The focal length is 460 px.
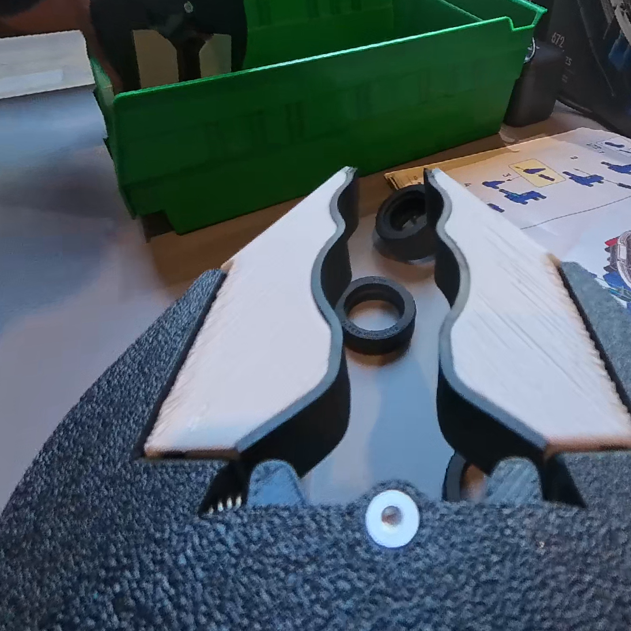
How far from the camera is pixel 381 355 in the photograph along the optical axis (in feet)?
0.793

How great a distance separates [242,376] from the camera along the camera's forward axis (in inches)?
3.09

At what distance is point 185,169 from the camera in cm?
26.9

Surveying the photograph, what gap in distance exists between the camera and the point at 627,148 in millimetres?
307

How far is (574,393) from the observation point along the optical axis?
68 millimetres

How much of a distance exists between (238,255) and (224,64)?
0.840ft

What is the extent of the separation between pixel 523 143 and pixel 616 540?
0.357 metres

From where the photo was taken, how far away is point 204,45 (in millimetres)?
283

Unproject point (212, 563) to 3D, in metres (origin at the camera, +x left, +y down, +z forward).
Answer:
(0.010, 0.024, 0.057)

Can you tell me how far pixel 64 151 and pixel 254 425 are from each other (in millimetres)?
394

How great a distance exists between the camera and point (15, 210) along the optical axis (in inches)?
13.54

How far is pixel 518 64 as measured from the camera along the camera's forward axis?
29.5 cm

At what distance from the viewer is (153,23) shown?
25.9 centimetres

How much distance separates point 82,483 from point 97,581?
0.013 m

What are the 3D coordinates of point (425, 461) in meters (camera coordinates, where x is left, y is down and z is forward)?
(-0.049, 0.059, 0.208)

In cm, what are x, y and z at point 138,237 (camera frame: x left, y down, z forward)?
(10.9, -5.5, 31.6)
